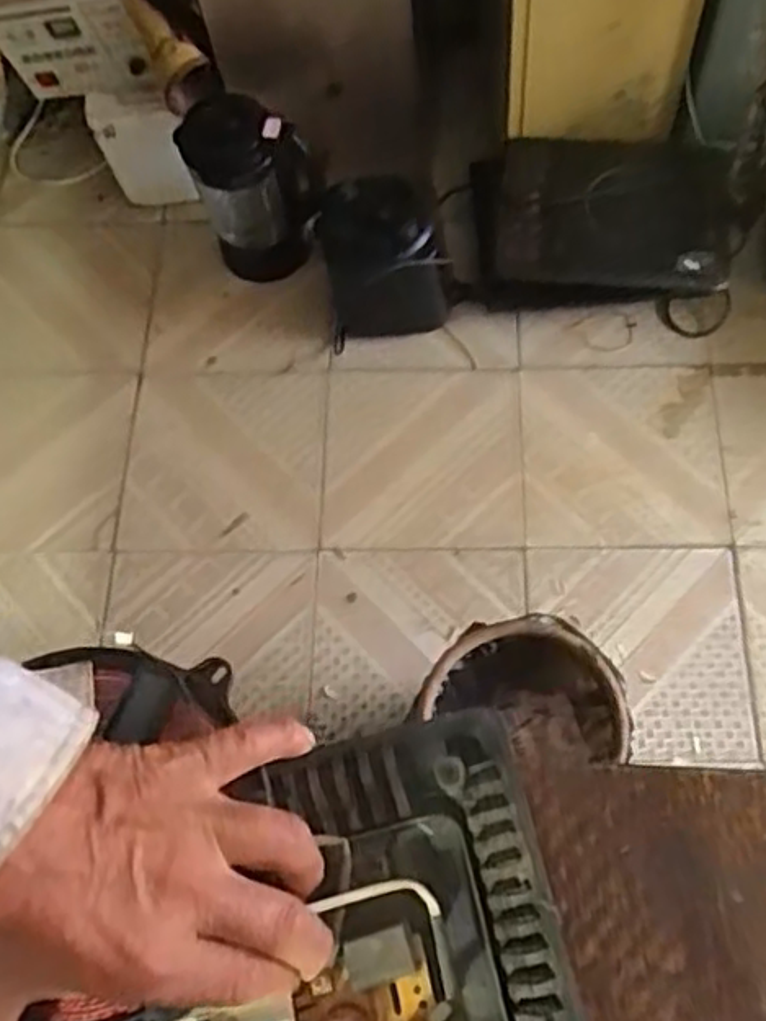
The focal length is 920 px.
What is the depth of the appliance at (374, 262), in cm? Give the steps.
Endpoints: (367, 176), (397, 338)
True size ≈ 23.9 cm
Apparent size = √((397 − 367)² + (338 − 176)²) = 165 px
Depth = focal length × true size ÷ apparent size = 920 × 23.9 ÷ 165 = 133.3 cm
